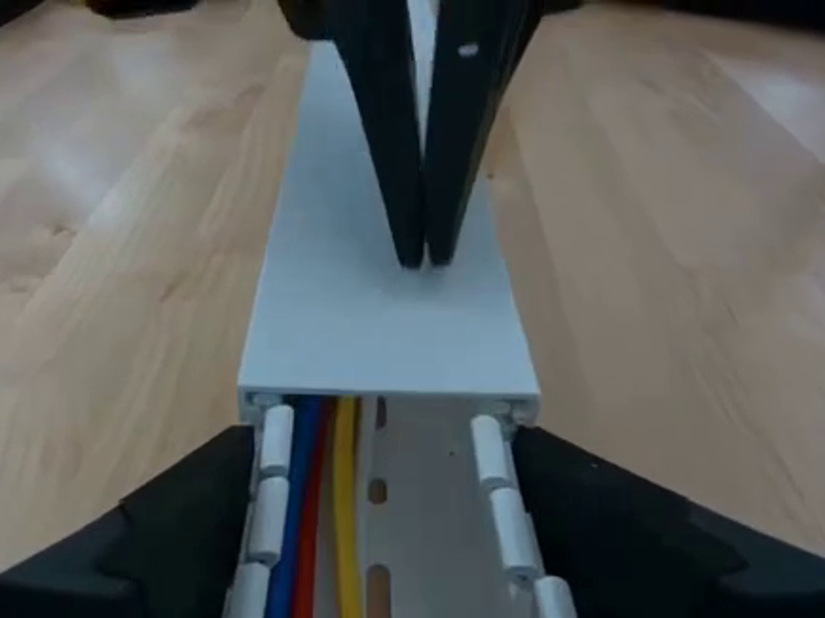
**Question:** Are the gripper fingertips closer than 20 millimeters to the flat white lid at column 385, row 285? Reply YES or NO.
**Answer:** NO

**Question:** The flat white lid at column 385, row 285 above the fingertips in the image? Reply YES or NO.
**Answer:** YES

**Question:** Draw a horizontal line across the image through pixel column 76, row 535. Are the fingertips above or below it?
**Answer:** above

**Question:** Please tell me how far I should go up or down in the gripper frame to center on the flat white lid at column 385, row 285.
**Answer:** up 26 millimeters

